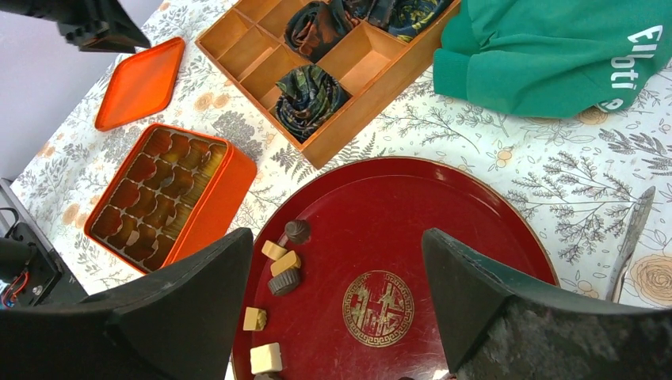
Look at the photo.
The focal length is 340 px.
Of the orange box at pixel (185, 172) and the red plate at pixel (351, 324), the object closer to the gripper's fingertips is the red plate.
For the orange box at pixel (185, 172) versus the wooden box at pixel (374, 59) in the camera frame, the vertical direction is down.
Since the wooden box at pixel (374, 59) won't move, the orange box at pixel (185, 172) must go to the right in the image to meet it.
